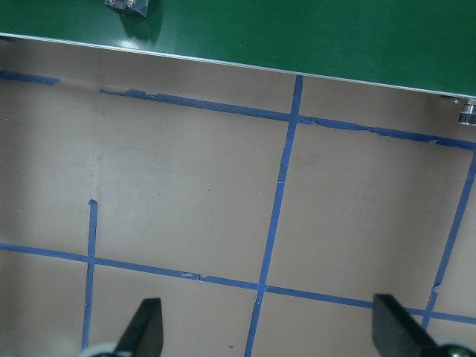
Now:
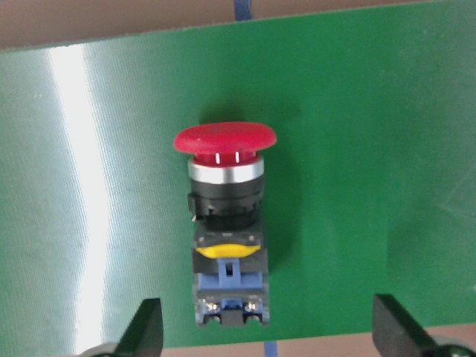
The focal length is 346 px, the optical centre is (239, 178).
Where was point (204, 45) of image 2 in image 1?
out of view
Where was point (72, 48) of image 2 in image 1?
out of view
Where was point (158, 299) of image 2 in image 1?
on the gripper
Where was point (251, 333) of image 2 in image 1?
[301, 68]
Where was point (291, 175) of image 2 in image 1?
out of view
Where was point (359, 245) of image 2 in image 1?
[362, 32]
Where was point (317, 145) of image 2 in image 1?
out of view
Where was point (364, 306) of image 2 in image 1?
[357, 65]
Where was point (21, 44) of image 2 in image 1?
out of view
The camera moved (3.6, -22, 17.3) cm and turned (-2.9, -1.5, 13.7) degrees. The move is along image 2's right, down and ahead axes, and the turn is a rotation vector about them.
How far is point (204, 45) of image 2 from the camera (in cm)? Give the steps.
Same point in image 1: out of view, so can't triangulate
Depth by eye ≈ 14.2 cm
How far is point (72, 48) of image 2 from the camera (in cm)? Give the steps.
Same point in image 1: out of view, so can't triangulate
Depth by eye ≈ 14.2 cm
